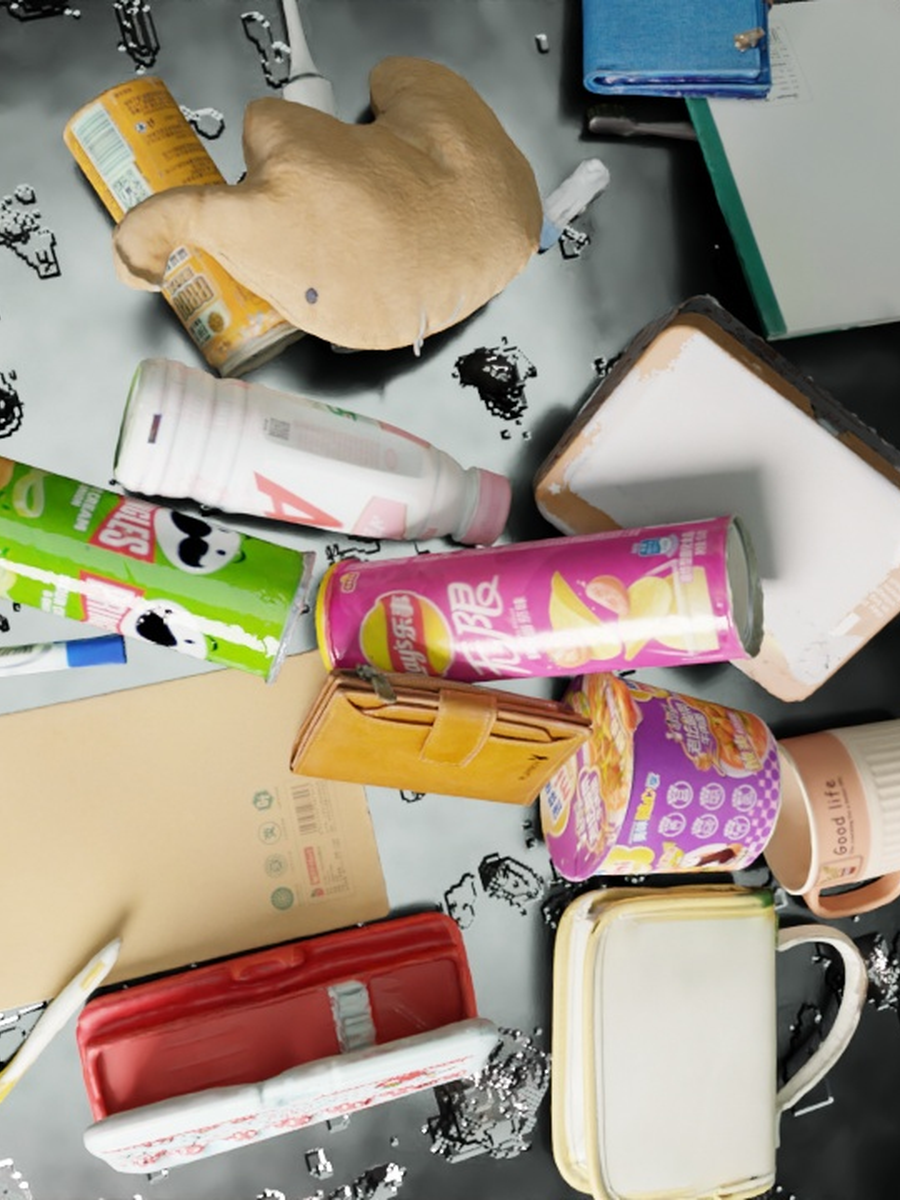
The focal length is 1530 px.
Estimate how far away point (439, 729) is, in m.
0.747
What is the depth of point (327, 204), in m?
0.708
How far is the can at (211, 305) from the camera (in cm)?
77.3
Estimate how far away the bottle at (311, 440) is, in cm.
77.7
